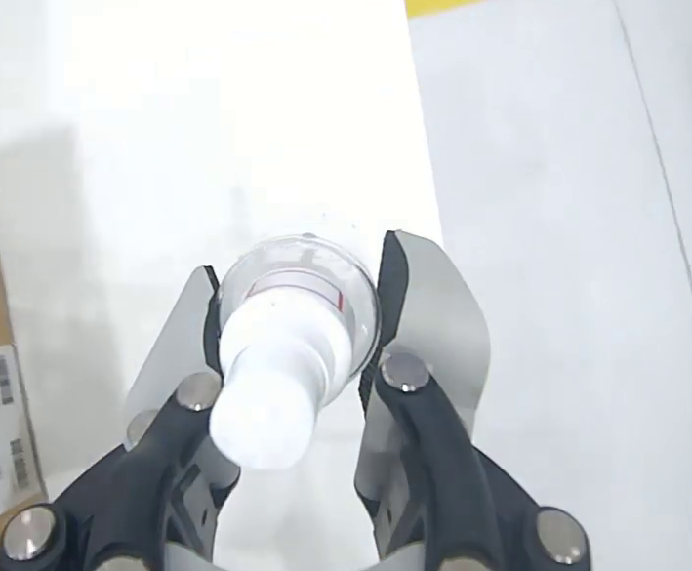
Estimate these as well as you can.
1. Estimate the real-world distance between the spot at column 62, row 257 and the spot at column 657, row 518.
1.00 meters
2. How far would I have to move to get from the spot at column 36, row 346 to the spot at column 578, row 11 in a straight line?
0.95 meters
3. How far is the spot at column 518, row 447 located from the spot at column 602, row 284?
0.32 meters
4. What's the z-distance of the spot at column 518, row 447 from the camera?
0.85 meters
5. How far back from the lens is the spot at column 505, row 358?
0.85 meters
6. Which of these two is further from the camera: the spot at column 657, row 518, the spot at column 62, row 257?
the spot at column 657, row 518
